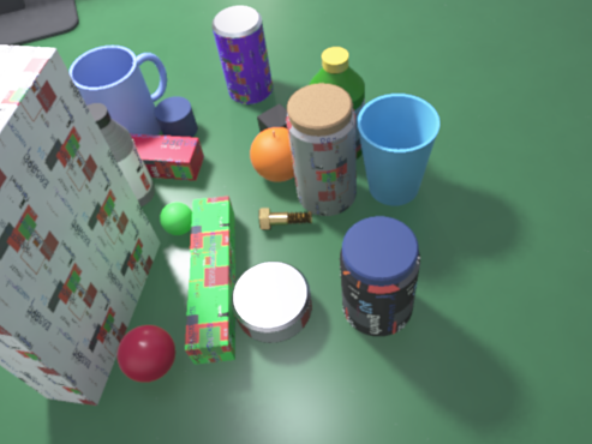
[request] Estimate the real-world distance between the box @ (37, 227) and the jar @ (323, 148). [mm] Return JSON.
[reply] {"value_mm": 280}
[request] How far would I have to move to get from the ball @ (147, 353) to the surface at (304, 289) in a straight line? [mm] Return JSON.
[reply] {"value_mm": 169}
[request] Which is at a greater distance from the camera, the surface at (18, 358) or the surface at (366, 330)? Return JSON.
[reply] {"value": "surface at (366, 330)"}
